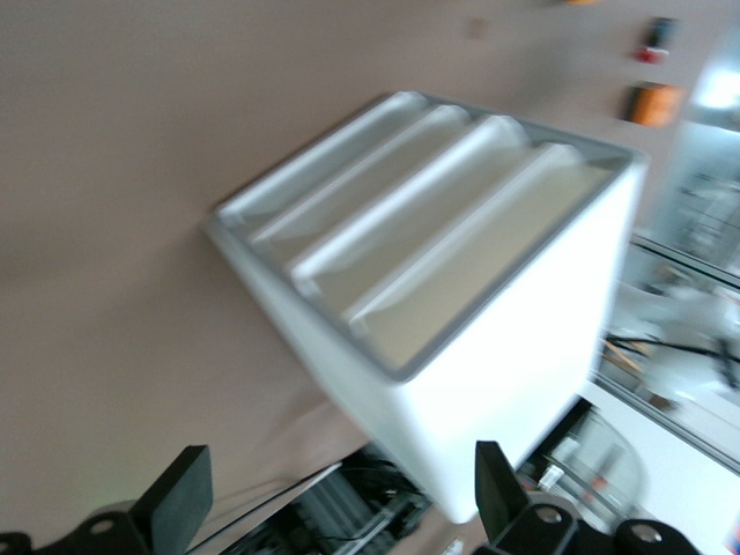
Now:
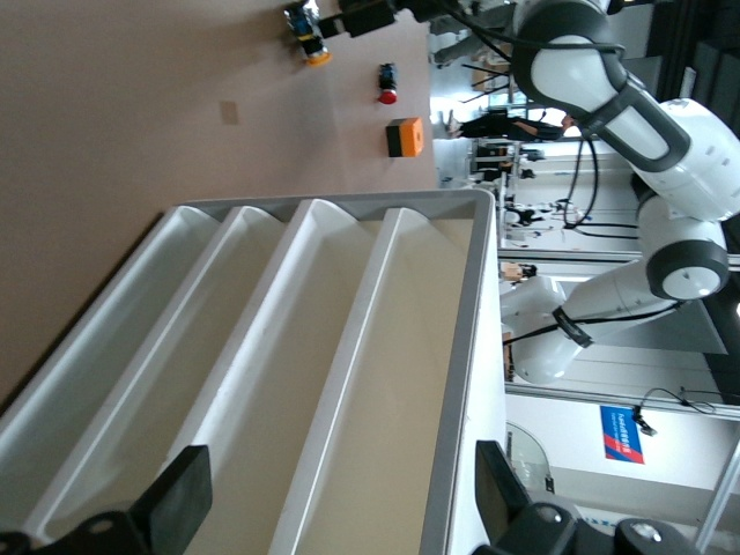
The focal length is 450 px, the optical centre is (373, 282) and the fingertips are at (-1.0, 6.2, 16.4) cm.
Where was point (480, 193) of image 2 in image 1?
[629, 153]
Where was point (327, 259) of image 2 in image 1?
[489, 166]
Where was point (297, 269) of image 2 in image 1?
[462, 162]
